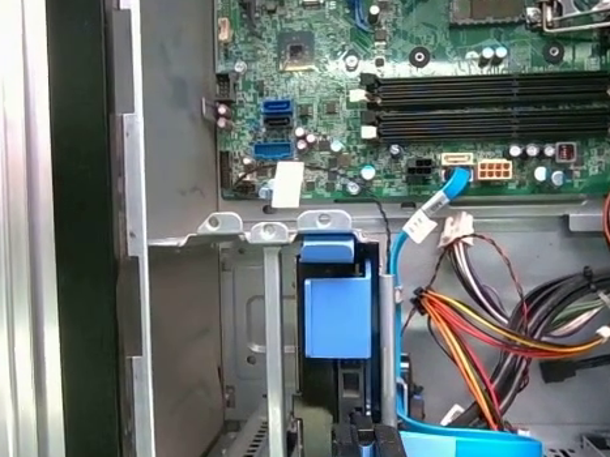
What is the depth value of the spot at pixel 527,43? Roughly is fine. 29 cm
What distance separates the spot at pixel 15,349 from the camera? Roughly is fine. 35 cm
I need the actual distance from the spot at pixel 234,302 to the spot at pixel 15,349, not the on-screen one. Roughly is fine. 16 cm
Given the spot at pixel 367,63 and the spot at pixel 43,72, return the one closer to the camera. The spot at pixel 367,63
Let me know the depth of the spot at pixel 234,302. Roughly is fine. 33 cm
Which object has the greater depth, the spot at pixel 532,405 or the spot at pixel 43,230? The spot at pixel 43,230
